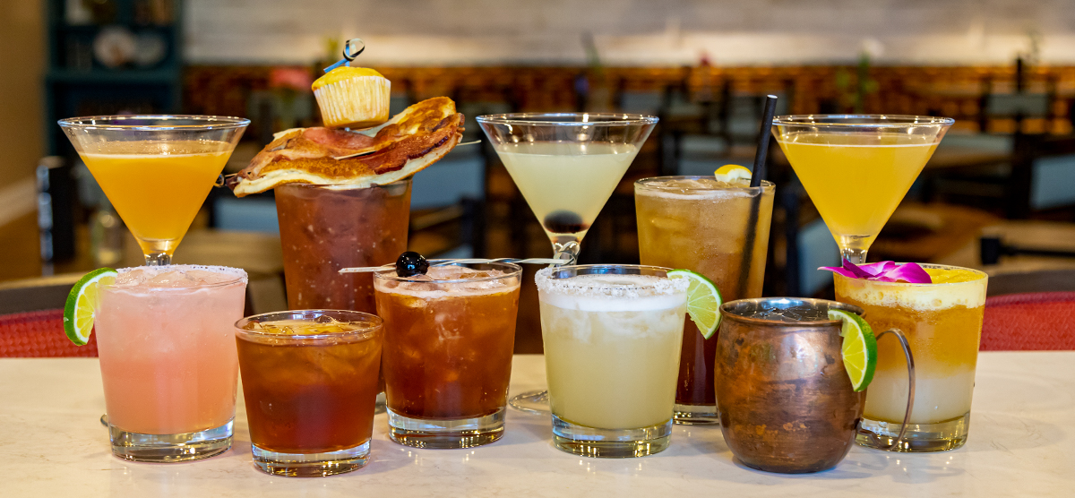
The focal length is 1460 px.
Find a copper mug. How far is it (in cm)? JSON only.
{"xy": [790, 384], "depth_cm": 81.0}
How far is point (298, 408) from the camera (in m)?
0.822
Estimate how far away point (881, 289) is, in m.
0.863
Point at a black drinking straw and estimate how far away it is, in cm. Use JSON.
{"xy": [757, 198], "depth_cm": 92.5}
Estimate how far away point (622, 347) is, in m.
0.855
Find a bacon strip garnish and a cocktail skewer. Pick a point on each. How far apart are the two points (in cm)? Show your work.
Bacon strip garnish: pixel (374, 144), depth ≈ 92.2 cm
Cocktail skewer: pixel (464, 261), depth ≈ 91.3 cm
Gap in the image plane ≈ 9.3 cm
Depth gap = 92.2 - 91.3 = 0.9 cm
Straight-line distance = √(gap in the image plane² + depth gap²) = √(9.3² + 0.9²) = 9.3 cm
